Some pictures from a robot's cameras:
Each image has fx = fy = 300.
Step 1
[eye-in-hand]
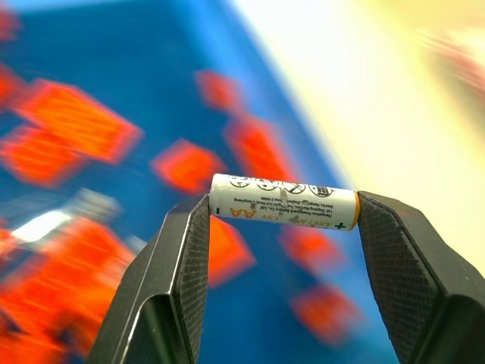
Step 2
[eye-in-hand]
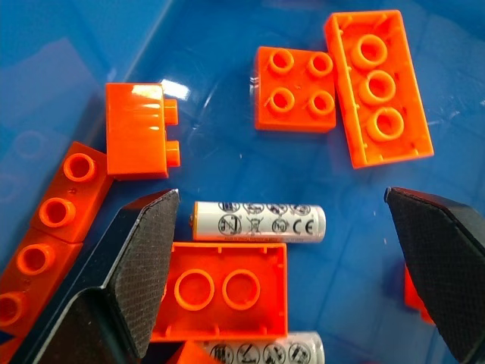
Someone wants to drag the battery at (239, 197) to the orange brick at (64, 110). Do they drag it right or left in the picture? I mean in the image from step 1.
left
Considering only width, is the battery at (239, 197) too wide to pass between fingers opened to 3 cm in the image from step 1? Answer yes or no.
no
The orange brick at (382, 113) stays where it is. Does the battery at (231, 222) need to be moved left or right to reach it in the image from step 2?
right
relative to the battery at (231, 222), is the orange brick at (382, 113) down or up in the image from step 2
up
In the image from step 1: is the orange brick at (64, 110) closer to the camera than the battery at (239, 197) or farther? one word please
farther
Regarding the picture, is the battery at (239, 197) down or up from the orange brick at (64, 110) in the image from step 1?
down
